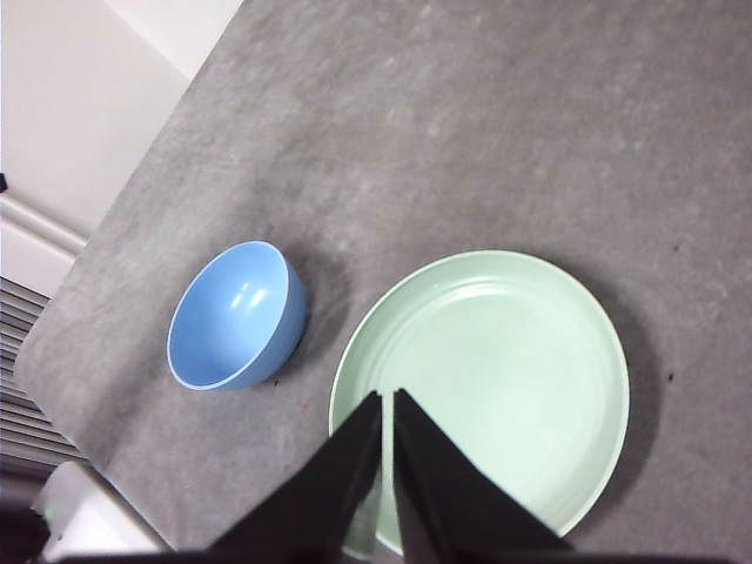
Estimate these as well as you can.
Q: Is the green plate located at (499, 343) left or right of the gripper, and by how much?
A: Right: 7.7 centimetres
Q: find the forward offset of the green plate from the fingertips along the tool axis
A: Approximately 21.5 centimetres
Q: lateral offset of the blue bowl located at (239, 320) from the gripper fingers?
A: Left: 14.1 centimetres
Q: What forward advance puts the fingertips level with the blue bowl?
A: Approximately 35.7 centimetres
